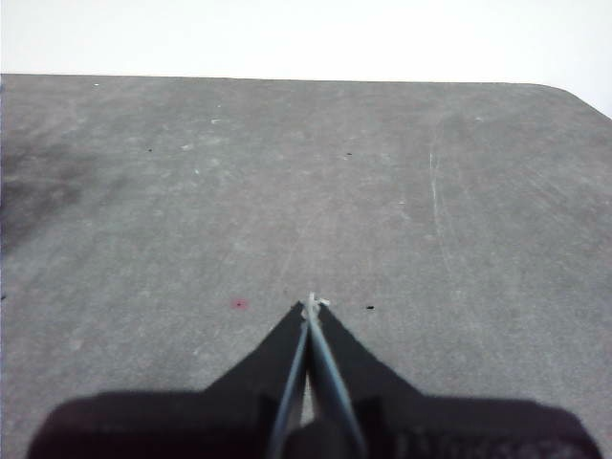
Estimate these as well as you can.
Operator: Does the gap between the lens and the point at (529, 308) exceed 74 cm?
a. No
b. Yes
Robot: a
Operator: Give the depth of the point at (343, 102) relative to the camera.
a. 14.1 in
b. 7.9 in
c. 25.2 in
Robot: c
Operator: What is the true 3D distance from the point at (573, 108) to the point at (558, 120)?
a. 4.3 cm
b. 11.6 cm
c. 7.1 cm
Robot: c
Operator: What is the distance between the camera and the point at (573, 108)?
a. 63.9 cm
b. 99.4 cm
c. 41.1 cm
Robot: a
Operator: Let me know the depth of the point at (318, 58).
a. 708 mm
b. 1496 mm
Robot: a
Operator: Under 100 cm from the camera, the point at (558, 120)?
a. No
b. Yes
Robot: b
